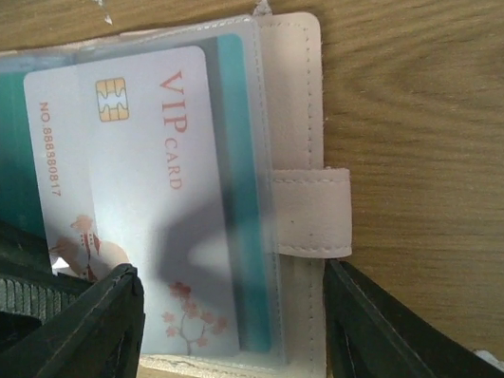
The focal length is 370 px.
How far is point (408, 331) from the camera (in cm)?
6.0
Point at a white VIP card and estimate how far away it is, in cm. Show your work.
Position in the image: (121, 126)
Edges: (113, 59), (149, 353)
Apparent size = sqrt((149 - 113)^2 + (353 - 59)^2) = 296 px
Actual size: about 8.3 cm
Depth = focal length * actual size / apparent size = 370 * 8.3 / 296 = 10.4 cm
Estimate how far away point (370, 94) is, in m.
0.097
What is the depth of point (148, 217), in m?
0.101
